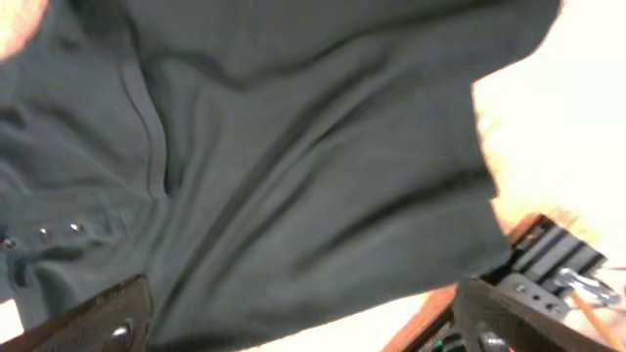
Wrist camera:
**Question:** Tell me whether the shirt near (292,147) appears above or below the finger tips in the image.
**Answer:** above

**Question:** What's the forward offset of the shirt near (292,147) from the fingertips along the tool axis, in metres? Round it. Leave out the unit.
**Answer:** 0.19

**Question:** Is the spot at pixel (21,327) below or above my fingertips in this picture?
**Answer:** below

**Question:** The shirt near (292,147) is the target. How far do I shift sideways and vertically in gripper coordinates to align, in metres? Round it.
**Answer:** left 0.02, down 0.02

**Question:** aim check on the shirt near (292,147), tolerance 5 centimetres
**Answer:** yes

